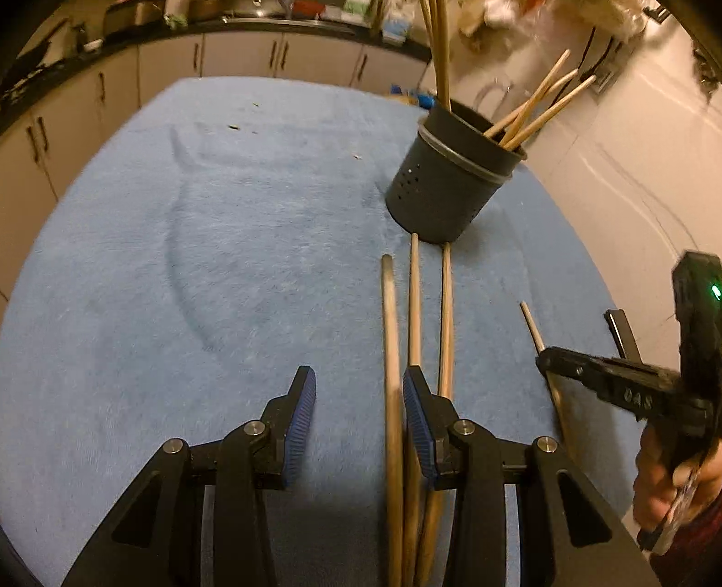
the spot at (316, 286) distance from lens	168 mm
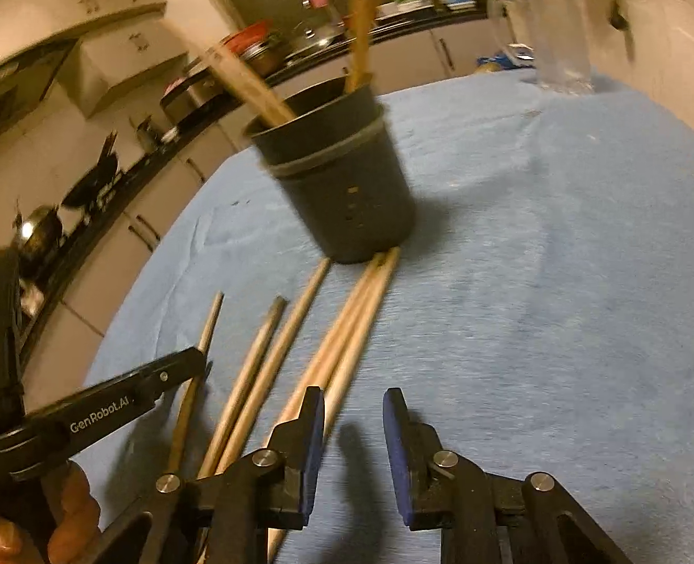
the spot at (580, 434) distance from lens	88 mm
